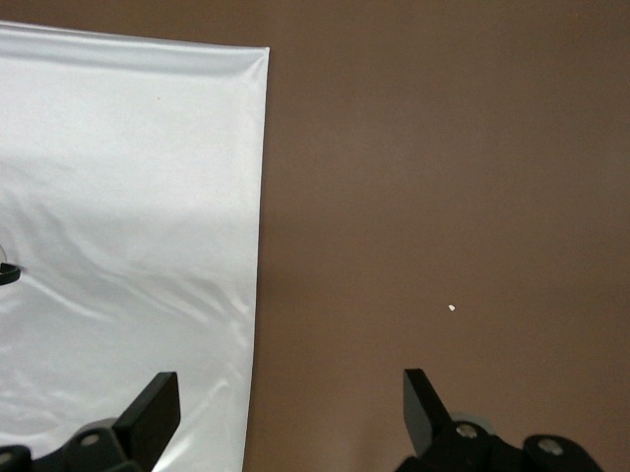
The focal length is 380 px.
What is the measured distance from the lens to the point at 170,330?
1.898ft

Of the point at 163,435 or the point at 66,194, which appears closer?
the point at 163,435

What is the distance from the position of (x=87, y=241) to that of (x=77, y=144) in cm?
14.0

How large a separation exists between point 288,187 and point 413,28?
0.29 m

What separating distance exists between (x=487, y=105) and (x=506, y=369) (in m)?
0.41

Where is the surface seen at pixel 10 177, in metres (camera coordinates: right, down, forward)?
(-0.437, -0.086, 0.537)

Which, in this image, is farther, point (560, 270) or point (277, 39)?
point (560, 270)

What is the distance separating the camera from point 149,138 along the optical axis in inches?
21.19

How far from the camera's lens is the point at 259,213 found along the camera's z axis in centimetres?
56.0

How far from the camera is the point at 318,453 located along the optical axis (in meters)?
0.62

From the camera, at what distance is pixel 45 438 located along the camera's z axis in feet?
1.95

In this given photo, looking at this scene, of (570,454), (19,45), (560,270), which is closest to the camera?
(570,454)

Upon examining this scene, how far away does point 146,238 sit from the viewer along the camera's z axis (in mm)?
558

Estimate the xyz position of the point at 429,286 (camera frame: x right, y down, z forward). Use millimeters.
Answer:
(173, 76, 587)

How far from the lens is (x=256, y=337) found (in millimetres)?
587

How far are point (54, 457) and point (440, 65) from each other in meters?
0.59

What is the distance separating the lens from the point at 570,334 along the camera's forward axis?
0.61 metres
